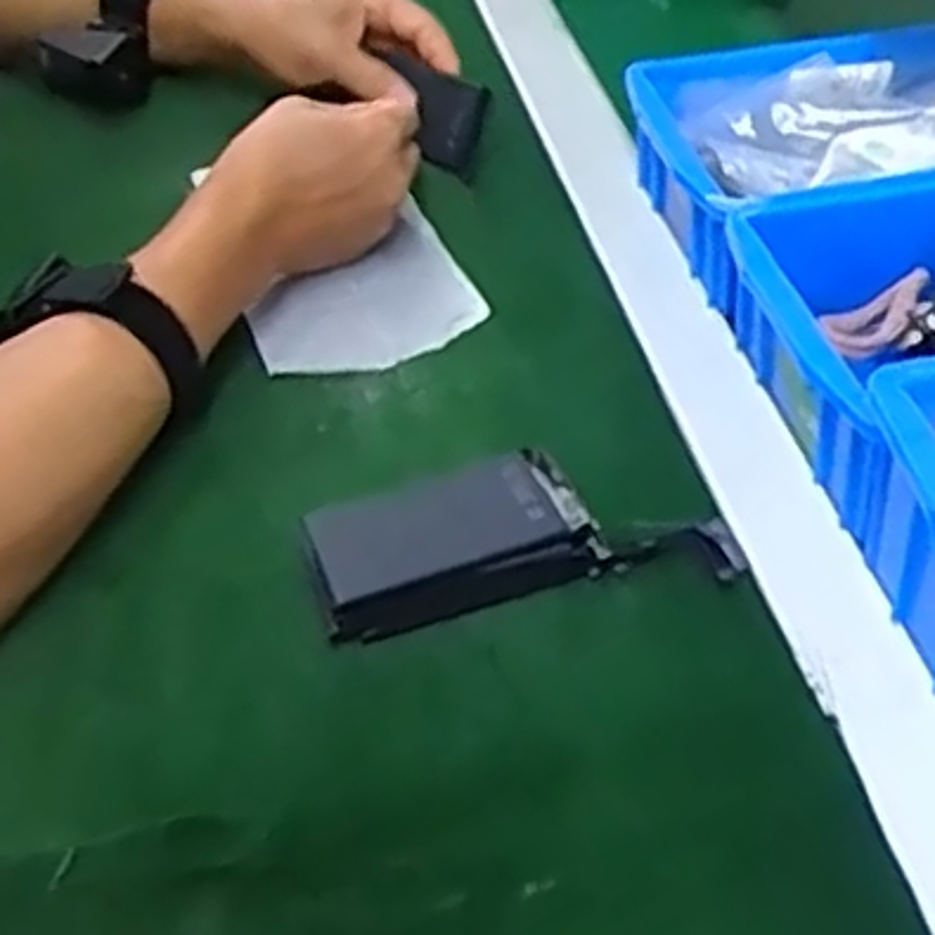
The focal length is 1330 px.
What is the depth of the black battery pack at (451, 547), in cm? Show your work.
Edge pixels: (319, 584), (584, 504)
True span: about 9.3 cm
Span in pixels = sqrt((584 - 319)^2 + (584 - 504)^2) = 277 px
Depth = focal length * true span / span in pixels = 1330 * 9.3 / 277 = 44.7 cm
